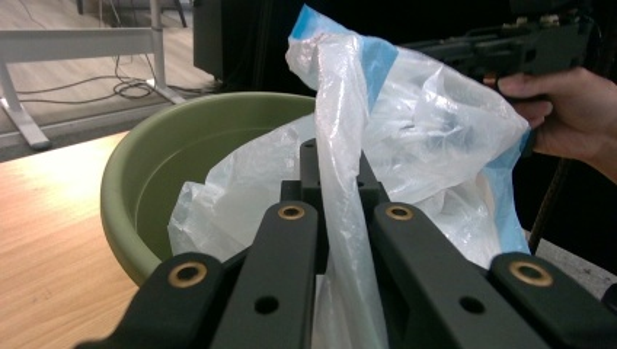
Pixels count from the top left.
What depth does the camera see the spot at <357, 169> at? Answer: 9.4 centimeters
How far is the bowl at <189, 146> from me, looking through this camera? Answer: 23.1 centimeters
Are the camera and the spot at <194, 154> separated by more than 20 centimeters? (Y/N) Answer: Y
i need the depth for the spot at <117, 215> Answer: 13.0 centimeters
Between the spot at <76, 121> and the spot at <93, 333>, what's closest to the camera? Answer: The spot at <93, 333>
